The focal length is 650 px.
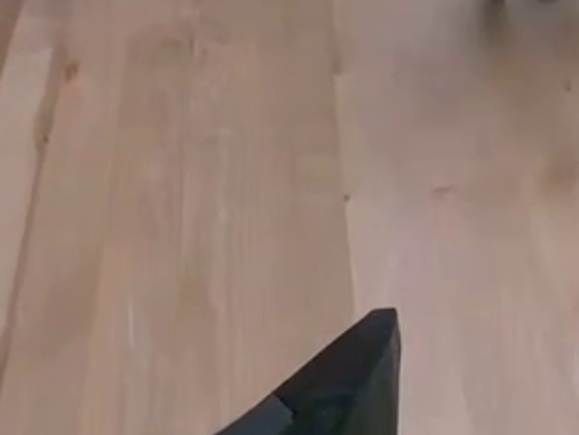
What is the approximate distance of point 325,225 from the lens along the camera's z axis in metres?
0.349

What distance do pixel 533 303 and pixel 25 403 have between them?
0.256 metres

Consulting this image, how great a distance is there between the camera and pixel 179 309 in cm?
35.2

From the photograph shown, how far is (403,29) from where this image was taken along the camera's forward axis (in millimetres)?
407

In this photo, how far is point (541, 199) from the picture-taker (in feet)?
1.028

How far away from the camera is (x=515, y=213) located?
0.314 meters

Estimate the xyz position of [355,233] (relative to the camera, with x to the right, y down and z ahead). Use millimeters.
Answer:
(35, 8, 340)

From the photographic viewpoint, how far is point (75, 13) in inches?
20.42

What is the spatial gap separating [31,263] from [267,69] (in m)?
0.178

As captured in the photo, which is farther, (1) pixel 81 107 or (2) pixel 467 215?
(1) pixel 81 107

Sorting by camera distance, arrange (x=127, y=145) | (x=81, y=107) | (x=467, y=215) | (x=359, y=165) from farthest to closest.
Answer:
1. (x=81, y=107)
2. (x=127, y=145)
3. (x=359, y=165)
4. (x=467, y=215)

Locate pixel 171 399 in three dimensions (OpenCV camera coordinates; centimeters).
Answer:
(-5.4, 8.7, 32.7)

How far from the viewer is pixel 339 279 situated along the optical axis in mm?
329

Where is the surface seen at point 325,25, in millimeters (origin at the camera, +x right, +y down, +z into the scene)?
(25, -126, 431)

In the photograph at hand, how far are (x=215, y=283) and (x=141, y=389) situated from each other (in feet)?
0.204

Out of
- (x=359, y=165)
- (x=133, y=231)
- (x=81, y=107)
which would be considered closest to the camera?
(x=359, y=165)

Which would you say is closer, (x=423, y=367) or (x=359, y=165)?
(x=423, y=367)

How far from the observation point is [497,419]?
267 mm

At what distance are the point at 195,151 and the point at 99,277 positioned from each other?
90mm

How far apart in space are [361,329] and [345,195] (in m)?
0.259

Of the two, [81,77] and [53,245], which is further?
[81,77]

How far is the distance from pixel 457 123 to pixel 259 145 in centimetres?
11.7

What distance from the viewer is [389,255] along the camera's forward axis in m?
0.327
